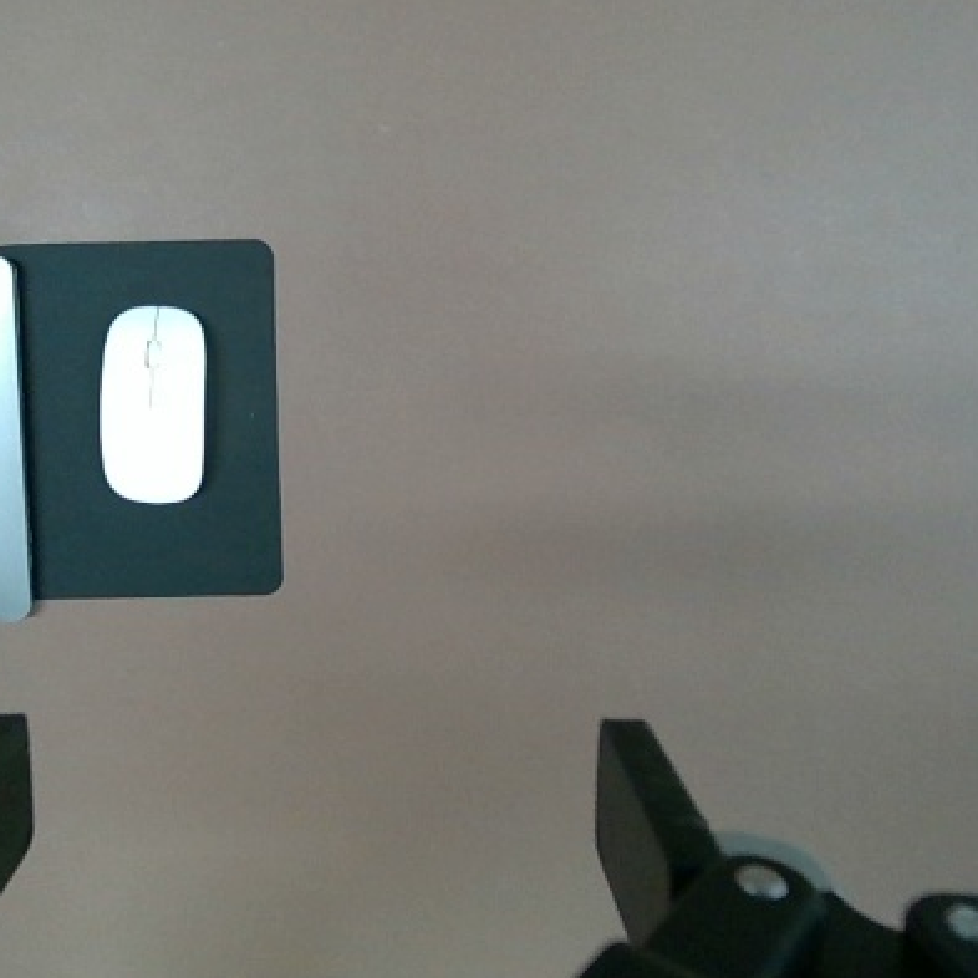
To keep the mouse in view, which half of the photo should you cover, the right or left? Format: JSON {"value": "right"}
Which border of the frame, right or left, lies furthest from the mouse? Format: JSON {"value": "right"}
